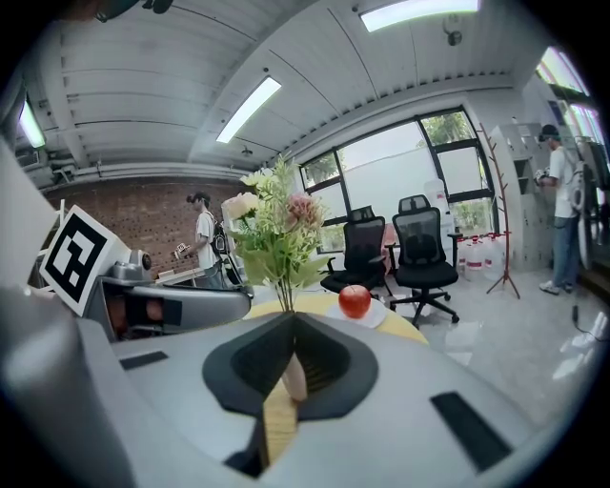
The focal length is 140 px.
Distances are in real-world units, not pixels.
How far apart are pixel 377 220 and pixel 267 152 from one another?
2.78 meters

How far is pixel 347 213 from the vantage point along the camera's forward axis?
2.77 m

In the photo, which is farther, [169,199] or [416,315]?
[169,199]

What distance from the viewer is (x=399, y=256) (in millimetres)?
1365

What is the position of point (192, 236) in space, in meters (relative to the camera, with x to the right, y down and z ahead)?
(-1.932, -0.113, 2.299)

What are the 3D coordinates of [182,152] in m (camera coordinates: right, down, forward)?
(-2.093, -1.657, 1.941)

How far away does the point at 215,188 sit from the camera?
8.901 feet

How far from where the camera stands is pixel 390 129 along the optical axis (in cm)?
195.9

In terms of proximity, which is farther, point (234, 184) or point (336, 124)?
point (234, 184)

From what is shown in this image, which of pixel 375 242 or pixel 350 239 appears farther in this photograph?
pixel 350 239

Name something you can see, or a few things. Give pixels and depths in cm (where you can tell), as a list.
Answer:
- vase (294, 377)
- red apple (355, 300): 30.9 cm

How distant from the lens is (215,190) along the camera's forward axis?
2.71 meters

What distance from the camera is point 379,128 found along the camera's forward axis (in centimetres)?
205.2

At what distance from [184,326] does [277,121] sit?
2870mm

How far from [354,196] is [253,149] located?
7.561 ft

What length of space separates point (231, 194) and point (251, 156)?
0.98 meters

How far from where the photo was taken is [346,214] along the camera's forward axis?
283.0 cm

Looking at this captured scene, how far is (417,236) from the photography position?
4.048 ft
